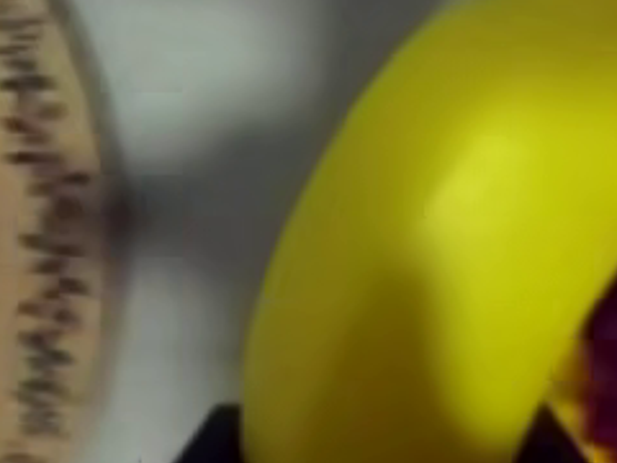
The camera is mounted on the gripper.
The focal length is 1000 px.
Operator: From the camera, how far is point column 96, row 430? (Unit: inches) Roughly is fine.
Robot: 13 inches
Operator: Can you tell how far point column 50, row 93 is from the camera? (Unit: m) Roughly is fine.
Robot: 0.32 meters
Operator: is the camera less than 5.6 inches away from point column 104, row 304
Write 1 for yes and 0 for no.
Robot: 0
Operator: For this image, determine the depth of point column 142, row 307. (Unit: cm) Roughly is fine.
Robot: 34 centimeters
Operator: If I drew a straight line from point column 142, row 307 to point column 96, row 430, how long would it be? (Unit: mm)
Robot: 48 millimeters
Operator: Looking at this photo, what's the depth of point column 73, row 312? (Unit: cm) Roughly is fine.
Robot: 32 centimeters
